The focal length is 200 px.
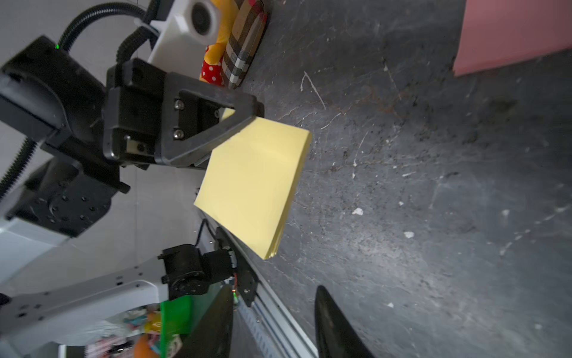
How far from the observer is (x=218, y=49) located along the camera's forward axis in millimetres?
418

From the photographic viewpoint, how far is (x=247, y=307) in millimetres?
432

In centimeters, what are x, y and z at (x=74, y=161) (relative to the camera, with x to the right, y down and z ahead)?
(-18.0, -1.5, 18.0)

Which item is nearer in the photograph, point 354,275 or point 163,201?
point 354,275

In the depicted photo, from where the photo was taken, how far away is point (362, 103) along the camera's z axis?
22.4 centimetres

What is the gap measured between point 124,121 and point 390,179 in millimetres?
236

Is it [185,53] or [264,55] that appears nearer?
[185,53]

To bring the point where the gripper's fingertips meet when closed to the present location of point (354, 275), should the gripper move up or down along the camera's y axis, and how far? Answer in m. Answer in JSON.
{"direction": "down", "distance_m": 0.056}

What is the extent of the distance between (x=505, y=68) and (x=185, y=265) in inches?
18.71

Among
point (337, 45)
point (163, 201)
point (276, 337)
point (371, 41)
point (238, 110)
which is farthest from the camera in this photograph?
point (163, 201)

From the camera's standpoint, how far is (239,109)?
14.2 centimetres

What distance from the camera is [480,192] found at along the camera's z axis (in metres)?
0.153

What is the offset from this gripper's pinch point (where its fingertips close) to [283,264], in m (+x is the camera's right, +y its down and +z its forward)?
(0.013, 0.083, 0.244)

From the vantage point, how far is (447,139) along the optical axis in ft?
0.549

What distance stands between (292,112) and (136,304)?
15.64 inches

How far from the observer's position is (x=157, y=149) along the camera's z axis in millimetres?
162

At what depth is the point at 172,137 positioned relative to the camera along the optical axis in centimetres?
15.6

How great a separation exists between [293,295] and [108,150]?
0.302 m

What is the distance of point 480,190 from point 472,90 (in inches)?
2.84

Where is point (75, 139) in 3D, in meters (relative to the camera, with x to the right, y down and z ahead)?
(-0.177, -0.033, 0.178)

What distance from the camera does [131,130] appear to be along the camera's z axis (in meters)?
0.148

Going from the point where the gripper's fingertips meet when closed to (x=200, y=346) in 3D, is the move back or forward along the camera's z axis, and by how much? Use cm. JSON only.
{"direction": "back", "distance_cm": 3.4}

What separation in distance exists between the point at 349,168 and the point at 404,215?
0.240 ft

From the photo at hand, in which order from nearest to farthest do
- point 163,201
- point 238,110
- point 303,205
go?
point 238,110
point 303,205
point 163,201

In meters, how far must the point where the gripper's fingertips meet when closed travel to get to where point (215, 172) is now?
0.096

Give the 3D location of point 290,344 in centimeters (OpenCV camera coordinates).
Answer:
(2.5, 25.1, 32.8)

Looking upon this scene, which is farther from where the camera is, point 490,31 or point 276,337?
point 276,337
